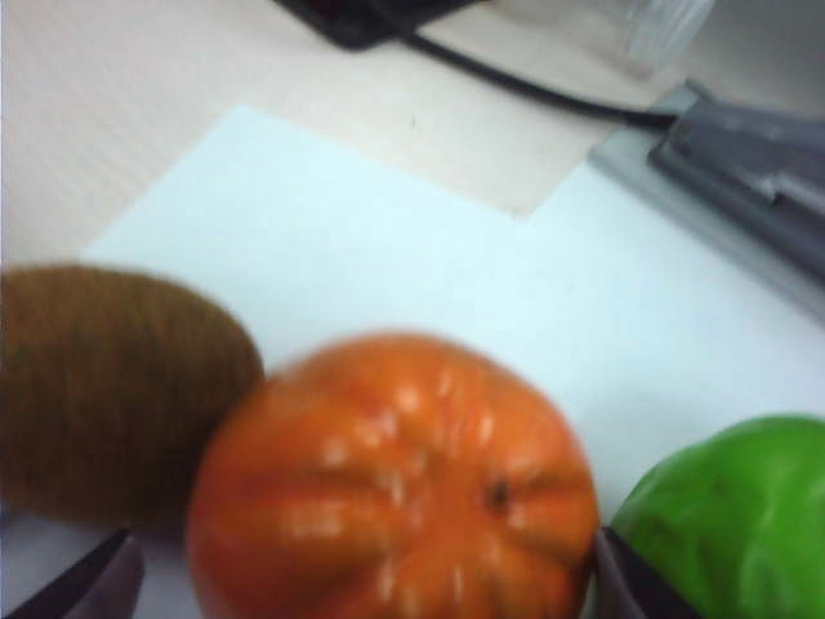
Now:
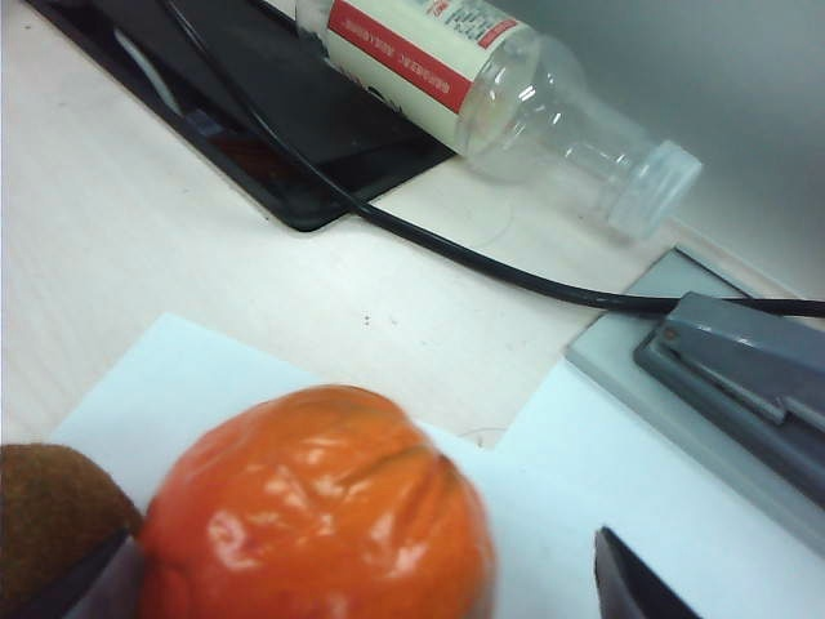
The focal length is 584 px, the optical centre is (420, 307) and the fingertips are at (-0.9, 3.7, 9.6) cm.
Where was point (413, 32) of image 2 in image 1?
out of view
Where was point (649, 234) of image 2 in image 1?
[661, 65]
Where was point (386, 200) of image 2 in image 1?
[424, 30]
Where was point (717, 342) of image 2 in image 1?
[723, 132]
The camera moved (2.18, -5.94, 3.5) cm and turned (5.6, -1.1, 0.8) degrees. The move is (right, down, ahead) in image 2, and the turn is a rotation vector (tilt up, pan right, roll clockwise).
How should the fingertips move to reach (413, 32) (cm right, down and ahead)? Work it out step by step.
Same point in image 1: out of view, so can't triangulate
Depth ~ 26.0 cm
Right of the camera = (x - centre x) * depth / focal length = (413 - 420) * 26.0 / 584 = -0.3 cm
Down from the camera = (y - centre y) * depth / focal length = (32 - 307) * 26.0 / 584 = -12.2 cm
Offset = (right, down, depth) - fingertips = (-0.3, -12.2, 26.0) - (-0.9, 3.7, 9.6) = (0.6, -15.9, 16.4) cm
Would closing now pinch that exact spot? no
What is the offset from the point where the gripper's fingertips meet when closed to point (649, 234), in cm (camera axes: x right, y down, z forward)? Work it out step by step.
Same point in image 1: (661, 65)
Lens distortion: small
Without the rotation = (661, 65) rotated by (-5.6, 1.1, -0.8) degrees = (663, 125)
Disparity in y = 125 - 234 = -109 px
Pixels from centre = 125 - 307 = -182 px
Depth = (focal length * move down - pixels from centre * move ahead) / disparity = (584 * (-5.94) - (-182) * 3.5) / (-109) = (-3468.96 - (-637)) / (-109) = -2831.96 / (-109) = 26.0 cm
Right of the camera = (x - centre x) * depth / focal length = (649 - 420) * 26.0 / 584 = 10.2 cm
Down from the camera = (y - centre y) * depth / focal length = (234 - 307) * 26.0 / 584 = -3.2 cm
Offset = (right, down, depth) - fingertips = (10.2, -3.2, 26.0) - (-0.9, 3.7, 9.6) = (11.1, -6.9, 16.4) cm
Would closing now pinch that exact spot? no
